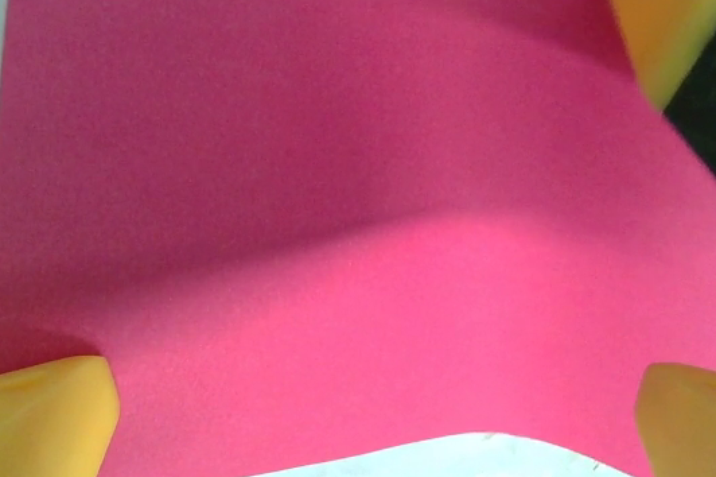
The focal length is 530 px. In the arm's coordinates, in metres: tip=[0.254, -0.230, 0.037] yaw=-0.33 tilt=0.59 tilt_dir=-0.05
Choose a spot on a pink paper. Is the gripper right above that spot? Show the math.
Pink paper: pixel (335, 167)
Going straight down, the gripper lands at: (314, 324)
Error right in the picture ≈ 0.005 m
Error up in the picture ≈ 0.034 m
Picture right, in the arm's axes = (cos(yaw), sin(yaw)) = (cos(-0.33), sin(-0.33)) = (0.946, -0.324)
Picture up, in the arm's axes = (-sin(yaw), cos(yaw)) = (0.324, 0.946)
Move = error right × picture right + error up × picture up = 0.005 × (0.946, -0.324) + 0.034 × (0.324, 0.946) = (0.016, 0.031) m
Goal = tip + move = (0.254, -0.230) + (0.016, 0.031) = (0.270, -0.199) m
Distance to move = √(0.016² + 0.031²) = 0.035 m
Lined up (within 0.02 m)? 0.035 ≥ 0.02, so no
